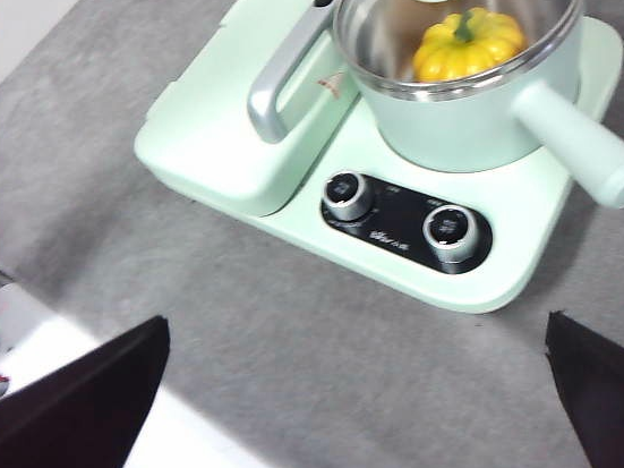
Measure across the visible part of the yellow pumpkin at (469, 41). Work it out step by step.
Physical size ≈ 7.6 cm
Edge pixels: (411, 60), (517, 27)
Apparent size = √((517 − 411)² + (60 − 27)²) = 111 px
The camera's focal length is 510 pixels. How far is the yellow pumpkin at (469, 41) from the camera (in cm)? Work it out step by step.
Depth = focal length × physical size / apparent size = 510 × 7.6 / 111 = 34.9 cm
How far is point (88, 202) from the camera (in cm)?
56.6
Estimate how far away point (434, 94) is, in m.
0.300
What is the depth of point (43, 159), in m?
0.634
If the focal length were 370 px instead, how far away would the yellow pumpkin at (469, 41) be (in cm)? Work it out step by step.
Depth = focal length × physical size / apparent size = 370 × 7.6 / 111 = 25.3 cm
